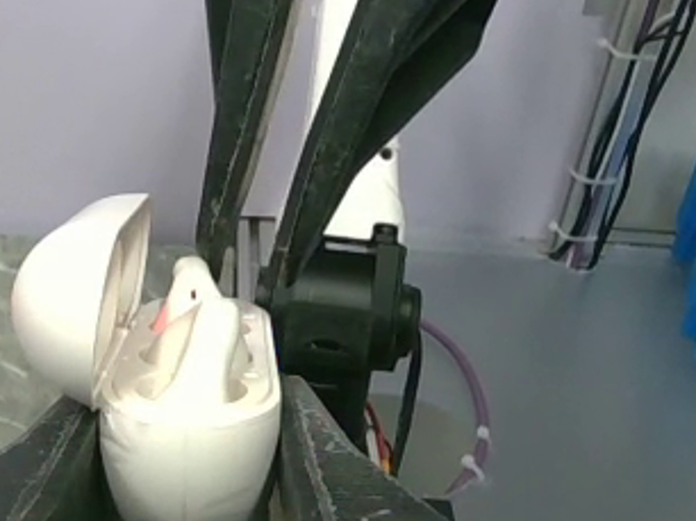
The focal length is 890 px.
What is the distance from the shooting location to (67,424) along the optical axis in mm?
110

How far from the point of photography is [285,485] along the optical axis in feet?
0.34

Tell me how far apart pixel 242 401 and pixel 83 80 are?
0.66 m

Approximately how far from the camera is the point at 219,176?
0.466 ft

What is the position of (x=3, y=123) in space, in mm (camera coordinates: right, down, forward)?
(-291, -116, 727)

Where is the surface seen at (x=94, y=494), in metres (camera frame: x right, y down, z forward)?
(-0.030, 0.028, 0.103)

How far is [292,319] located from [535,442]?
8.53 inches

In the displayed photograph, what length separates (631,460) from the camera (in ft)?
1.93

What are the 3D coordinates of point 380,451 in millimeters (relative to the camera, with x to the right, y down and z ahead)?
(19, 120, 564)

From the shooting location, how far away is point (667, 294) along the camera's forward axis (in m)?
0.78

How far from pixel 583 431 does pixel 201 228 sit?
0.51 meters

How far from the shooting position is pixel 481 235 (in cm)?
82.6

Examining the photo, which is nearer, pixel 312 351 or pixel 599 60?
pixel 312 351

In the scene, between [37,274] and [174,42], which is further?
[174,42]

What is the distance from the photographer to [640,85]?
73.3cm

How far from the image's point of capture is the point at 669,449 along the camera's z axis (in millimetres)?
602

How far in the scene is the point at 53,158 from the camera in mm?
747

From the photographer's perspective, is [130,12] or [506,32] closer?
[130,12]

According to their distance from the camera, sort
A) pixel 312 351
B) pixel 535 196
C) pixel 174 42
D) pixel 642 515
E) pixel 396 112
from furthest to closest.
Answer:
pixel 535 196
pixel 174 42
pixel 642 515
pixel 312 351
pixel 396 112

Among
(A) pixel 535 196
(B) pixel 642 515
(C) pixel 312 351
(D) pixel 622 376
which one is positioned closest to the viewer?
(C) pixel 312 351

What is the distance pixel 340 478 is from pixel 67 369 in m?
0.04

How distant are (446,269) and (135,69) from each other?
309 millimetres
